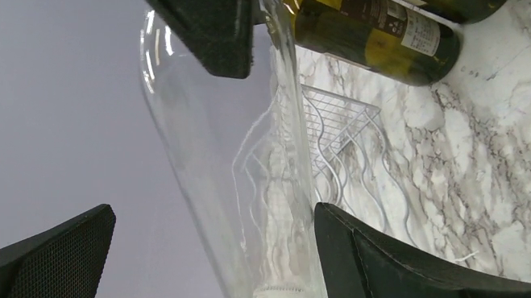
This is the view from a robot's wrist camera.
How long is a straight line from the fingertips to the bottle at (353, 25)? Distance is 280 mm.
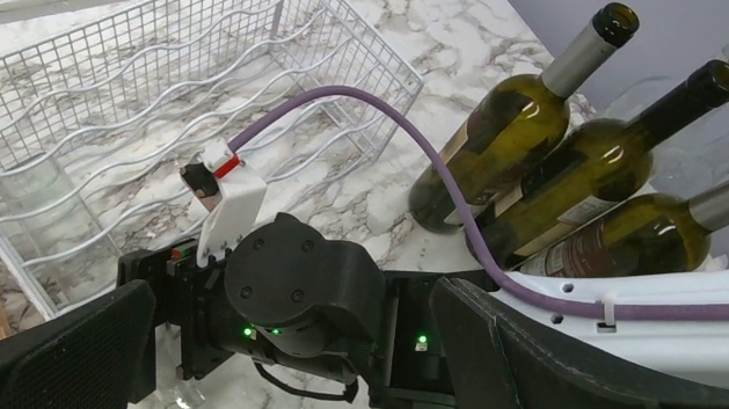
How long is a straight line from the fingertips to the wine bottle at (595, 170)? Distance is 354 mm.
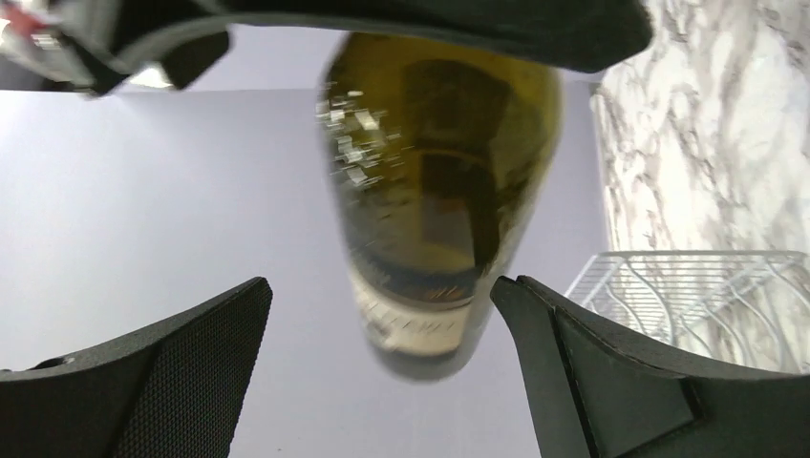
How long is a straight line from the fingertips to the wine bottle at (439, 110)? Distance is 69 mm.
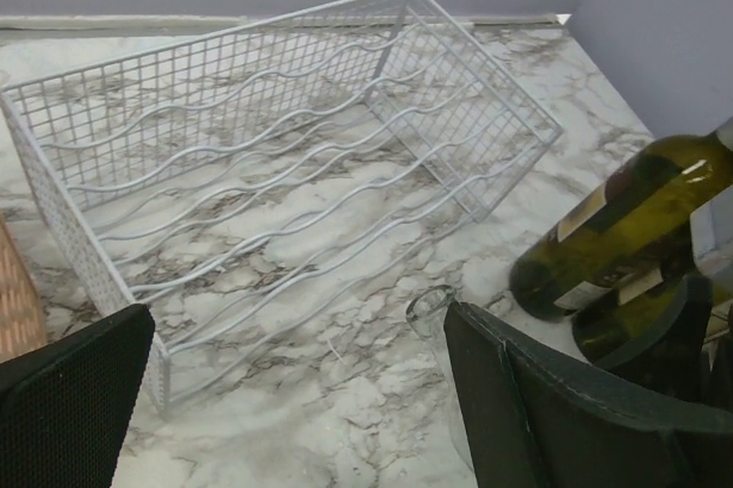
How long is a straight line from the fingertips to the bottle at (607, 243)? Distance is 351 mm.
